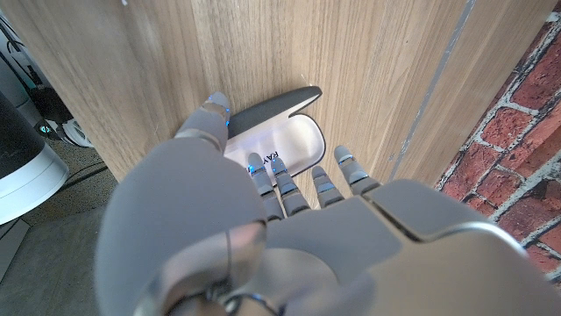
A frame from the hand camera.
I want to know how far the surface at [421, 141] is from the camera. In cm, please. Number only.
Answer: 42.1
How far off is the surface at [421, 141] from the surface at [108, 14]? In cm, please. Number only.
Answer: 51.7
What's the camera depth reading for the surface at [294, 116]? In cm, please. Number only.
Answer: 22.8
Estimate the real-world distance between the surface at [108, 75] and the surface at [66, 289]. In cm, please. Number only.
Answer: 115.2
Find the depth of the surface at [66, 289]. In cm, please. Number only.
Answer: 82.3
